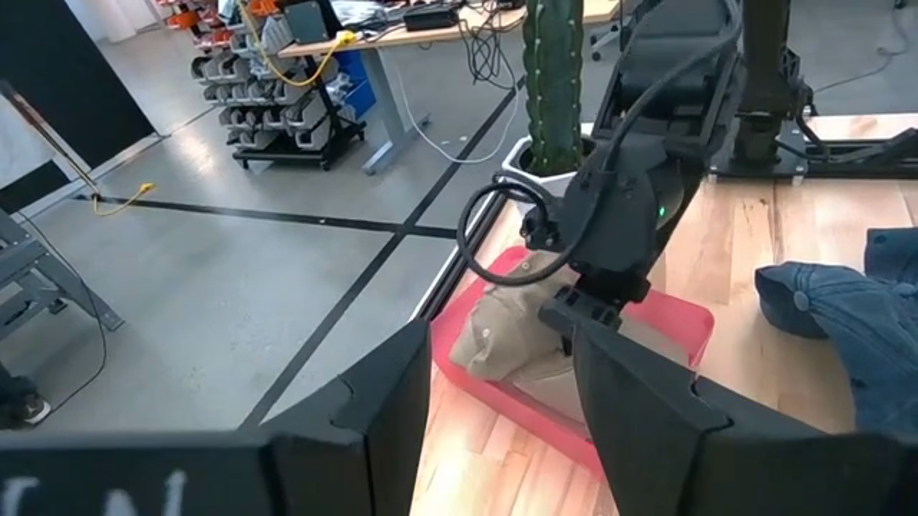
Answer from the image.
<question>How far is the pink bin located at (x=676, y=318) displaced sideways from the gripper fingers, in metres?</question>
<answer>Best guess: 0.211m right.</answer>
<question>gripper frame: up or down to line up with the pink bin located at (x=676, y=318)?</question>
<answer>You'd move down.</answer>
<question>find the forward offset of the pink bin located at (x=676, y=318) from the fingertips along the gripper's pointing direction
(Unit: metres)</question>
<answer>Around 0.338m forward.</answer>
